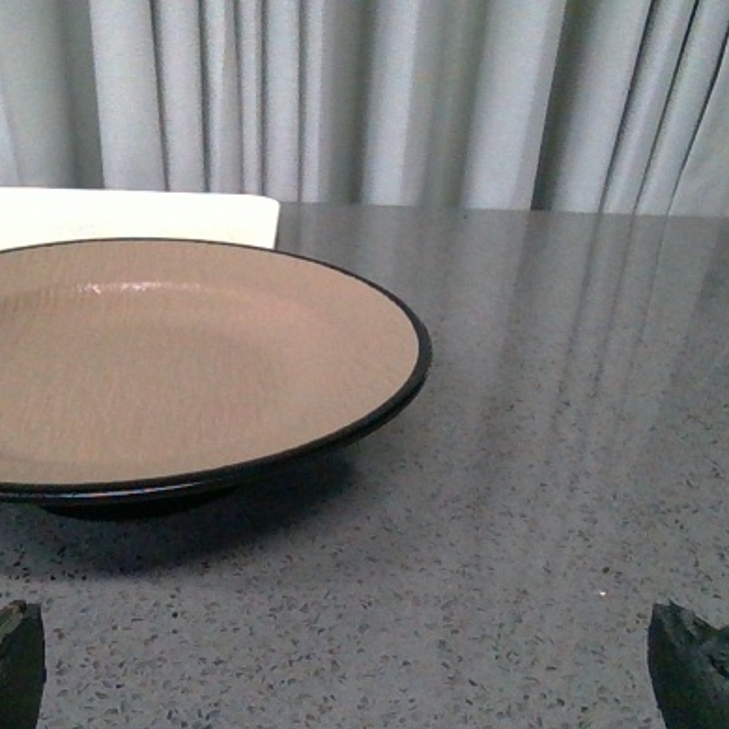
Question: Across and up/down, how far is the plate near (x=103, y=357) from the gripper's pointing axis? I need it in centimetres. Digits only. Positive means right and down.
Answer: [-7.8, 5.1]

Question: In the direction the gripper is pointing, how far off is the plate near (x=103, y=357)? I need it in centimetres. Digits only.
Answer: 21.6

